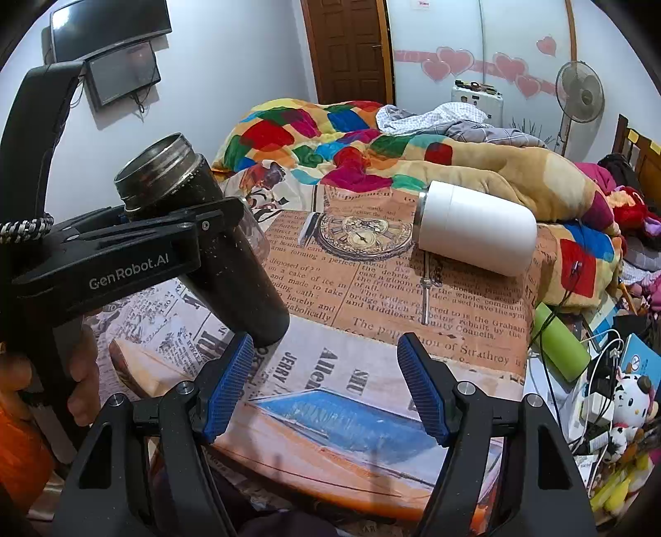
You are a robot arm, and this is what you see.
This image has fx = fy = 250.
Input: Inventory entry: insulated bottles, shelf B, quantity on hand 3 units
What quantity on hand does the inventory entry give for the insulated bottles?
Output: The entry gives a quantity on hand of 3 units.
Input: Checking: how far is the surface at (474, 199) from my camera right now (mm)?
Output: Approximately 227 mm.
Input: How far is the white cup located at (475, 227) from where the picture was taken (mm)?
Output: Looks like 225 mm.
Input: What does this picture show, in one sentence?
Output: It shows a gripper holding a dark bottle over a table with a printed cover in a cluttered bedroom.
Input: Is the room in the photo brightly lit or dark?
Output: The room is brightly lit.
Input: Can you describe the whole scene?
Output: A black gripper device is working over a table with a newspaper-style printed cover, holding a dark bottle while a white cylindrical container lies on its side. Behind the table is a bed piled with a colorful patterned blanket, along with a fan and a brown door. Assorted items, including plush toys and cables, are cluttered on the right.
